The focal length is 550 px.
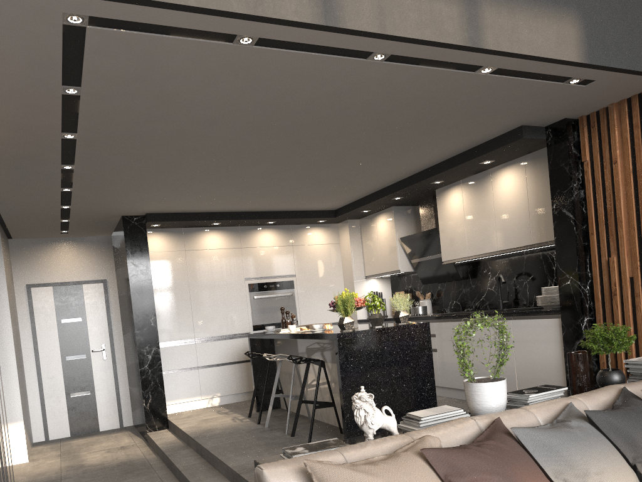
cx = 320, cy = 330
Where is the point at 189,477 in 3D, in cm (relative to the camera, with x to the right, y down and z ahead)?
(-105, 118, 440)

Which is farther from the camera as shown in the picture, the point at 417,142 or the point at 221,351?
the point at 221,351

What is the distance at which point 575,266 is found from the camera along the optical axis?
14.3ft

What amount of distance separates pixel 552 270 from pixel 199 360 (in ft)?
14.0

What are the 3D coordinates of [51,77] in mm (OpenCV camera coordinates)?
(-1352, -1268, 2754)

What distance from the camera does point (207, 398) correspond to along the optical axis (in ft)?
23.2

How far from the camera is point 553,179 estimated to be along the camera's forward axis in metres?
4.45

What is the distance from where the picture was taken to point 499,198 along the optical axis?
5271 millimetres

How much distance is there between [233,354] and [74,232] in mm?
2568

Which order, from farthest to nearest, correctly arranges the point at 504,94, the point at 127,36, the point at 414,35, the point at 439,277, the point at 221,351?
1. the point at 221,351
2. the point at 439,277
3. the point at 504,94
4. the point at 414,35
5. the point at 127,36

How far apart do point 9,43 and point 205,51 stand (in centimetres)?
85

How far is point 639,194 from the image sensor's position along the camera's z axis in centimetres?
395

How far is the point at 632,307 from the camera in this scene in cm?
411

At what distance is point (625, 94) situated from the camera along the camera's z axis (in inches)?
153

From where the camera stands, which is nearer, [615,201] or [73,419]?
[615,201]

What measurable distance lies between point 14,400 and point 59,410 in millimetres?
1291

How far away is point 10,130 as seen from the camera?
3393 millimetres

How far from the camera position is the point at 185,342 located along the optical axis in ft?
22.7

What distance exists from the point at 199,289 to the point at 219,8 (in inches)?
193

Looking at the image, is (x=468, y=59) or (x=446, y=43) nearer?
(x=446, y=43)

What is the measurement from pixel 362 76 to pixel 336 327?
2.73 meters

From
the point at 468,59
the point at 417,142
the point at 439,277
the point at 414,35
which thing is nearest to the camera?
the point at 414,35

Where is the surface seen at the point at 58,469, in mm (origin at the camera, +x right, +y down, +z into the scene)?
(-2676, 1413, 5597)
